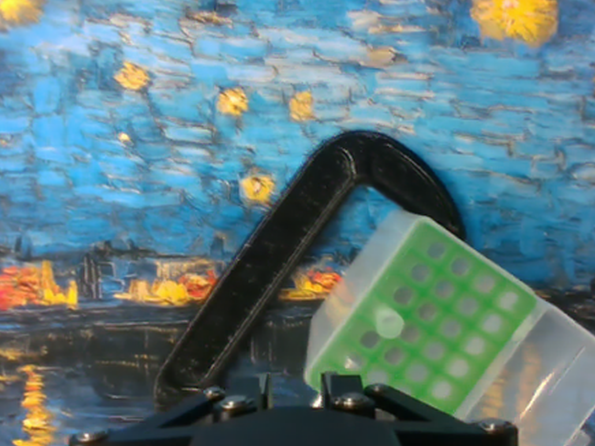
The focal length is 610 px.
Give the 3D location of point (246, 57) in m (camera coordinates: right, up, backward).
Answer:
(-0.040, 0.130, -0.484)

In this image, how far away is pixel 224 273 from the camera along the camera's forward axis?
0.494 meters

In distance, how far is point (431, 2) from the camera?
477 mm

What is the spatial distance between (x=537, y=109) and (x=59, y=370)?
1.440 feet

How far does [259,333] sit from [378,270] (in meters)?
0.164

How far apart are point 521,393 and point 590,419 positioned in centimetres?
6.6

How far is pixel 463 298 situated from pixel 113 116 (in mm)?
302

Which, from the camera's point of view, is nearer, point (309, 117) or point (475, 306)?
point (475, 306)

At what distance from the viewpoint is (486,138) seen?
48.8 centimetres

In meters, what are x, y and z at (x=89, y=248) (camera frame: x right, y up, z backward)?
(-0.168, -0.021, -0.502)

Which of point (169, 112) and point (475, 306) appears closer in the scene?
point (475, 306)

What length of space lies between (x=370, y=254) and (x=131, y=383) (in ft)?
0.747

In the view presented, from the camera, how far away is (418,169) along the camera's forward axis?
48.1 centimetres

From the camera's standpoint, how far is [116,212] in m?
0.498

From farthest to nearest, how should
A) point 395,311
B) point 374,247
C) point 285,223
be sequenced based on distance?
point 285,223
point 374,247
point 395,311

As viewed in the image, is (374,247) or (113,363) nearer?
(374,247)

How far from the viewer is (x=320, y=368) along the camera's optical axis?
14.79 inches

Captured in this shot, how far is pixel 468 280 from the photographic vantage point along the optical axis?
36.8 centimetres

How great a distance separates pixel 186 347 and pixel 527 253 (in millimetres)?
285

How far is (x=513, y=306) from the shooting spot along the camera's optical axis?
0.369 m

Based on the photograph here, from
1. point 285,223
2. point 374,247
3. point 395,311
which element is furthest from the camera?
point 285,223

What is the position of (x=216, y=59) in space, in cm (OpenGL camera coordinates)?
(-6.4, 12.9, -48.4)

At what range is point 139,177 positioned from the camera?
0.495 meters
